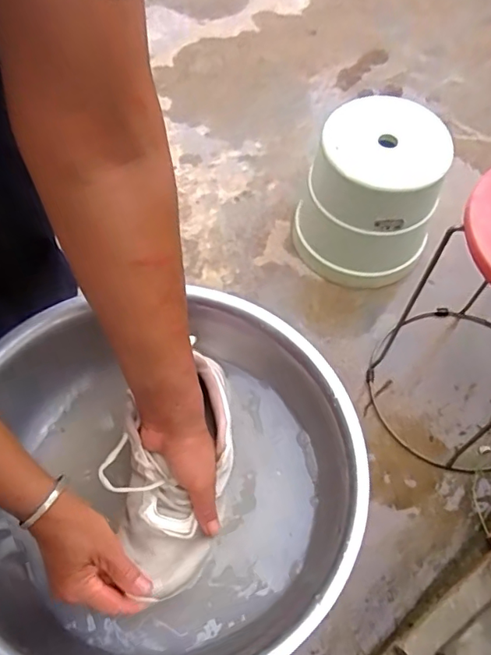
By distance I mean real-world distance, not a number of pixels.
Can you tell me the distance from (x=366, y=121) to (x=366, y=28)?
736 mm

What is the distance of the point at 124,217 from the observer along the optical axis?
34.6 centimetres

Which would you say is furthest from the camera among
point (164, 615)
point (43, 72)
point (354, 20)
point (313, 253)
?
point (354, 20)

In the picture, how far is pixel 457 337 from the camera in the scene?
1147mm

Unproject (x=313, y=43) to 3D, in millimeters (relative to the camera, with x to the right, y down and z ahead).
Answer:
(189, -769, 1641)

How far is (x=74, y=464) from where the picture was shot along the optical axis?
51.0cm

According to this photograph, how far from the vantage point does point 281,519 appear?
472 mm

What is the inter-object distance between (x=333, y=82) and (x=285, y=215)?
1.568 feet

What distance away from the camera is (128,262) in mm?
360

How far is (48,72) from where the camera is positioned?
0.940 feet

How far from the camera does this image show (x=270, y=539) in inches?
18.23

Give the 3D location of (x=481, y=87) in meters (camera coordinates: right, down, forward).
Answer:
(0.639, -0.625, 1.570)

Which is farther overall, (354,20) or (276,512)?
(354,20)

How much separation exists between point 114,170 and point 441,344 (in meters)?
0.959

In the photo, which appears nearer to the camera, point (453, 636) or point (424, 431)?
point (453, 636)

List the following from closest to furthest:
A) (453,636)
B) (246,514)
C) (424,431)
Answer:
(246,514)
(453,636)
(424,431)

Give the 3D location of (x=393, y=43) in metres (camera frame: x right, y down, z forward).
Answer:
(0.416, -0.775, 1.658)

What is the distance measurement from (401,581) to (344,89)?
1.240 metres

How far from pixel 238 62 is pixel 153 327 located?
4.716 feet

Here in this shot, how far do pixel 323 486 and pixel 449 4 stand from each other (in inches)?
69.50

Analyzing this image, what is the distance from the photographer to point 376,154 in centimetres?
106.8

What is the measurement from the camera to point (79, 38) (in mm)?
279

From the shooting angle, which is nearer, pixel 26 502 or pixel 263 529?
pixel 26 502
